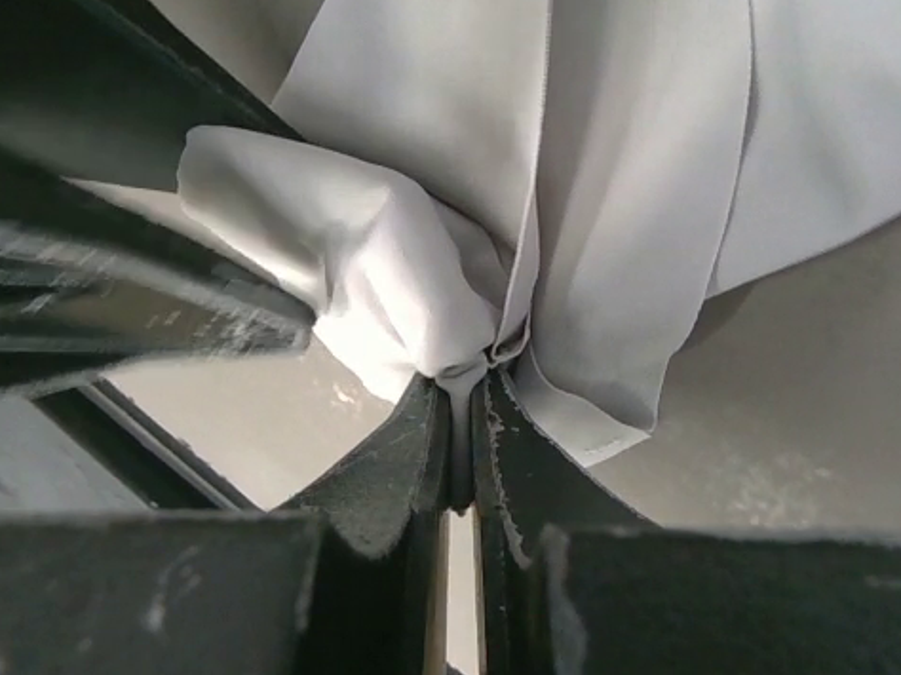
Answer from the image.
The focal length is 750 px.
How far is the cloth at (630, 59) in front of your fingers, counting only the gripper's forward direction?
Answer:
approximately 0.6 inches
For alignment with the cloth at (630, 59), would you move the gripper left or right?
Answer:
right
